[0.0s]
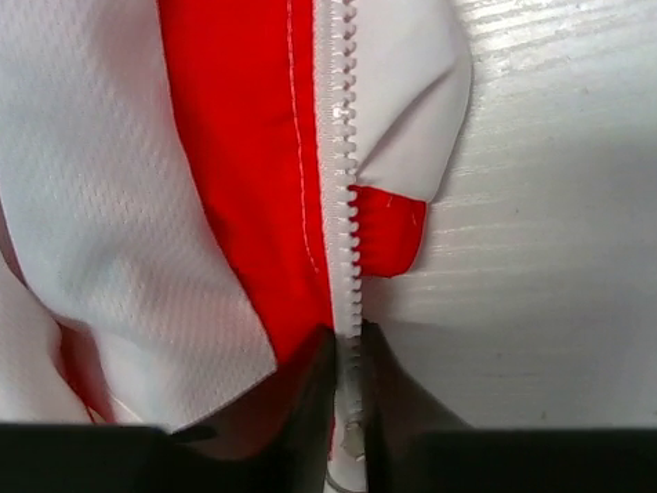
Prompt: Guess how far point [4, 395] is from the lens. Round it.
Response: About 14 cm.

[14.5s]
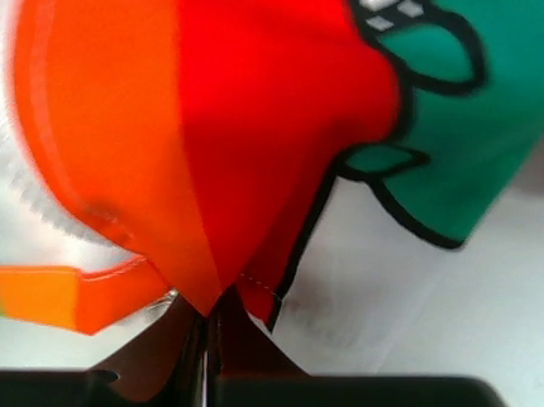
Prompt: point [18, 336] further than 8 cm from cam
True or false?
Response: True

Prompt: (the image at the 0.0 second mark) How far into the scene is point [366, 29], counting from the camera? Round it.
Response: It's 12 cm away.

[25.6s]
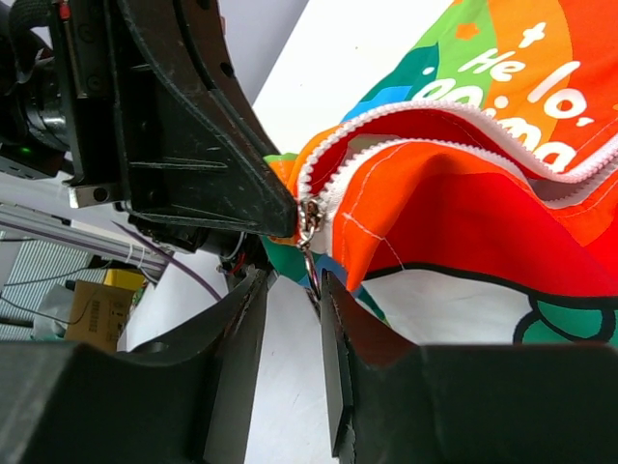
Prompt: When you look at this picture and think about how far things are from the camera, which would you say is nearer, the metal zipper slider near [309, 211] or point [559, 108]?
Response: That would be the metal zipper slider near [309, 211].

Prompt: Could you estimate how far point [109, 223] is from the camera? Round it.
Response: 80 cm or so.

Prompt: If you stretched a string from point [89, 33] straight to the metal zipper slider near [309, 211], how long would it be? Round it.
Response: Looks like 11 cm.

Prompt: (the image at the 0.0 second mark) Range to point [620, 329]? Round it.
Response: That's 12 cm.

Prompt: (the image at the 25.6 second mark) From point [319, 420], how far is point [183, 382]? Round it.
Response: It comes to 30 cm.

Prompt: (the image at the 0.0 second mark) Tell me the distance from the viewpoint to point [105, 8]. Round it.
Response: That's 12 cm.

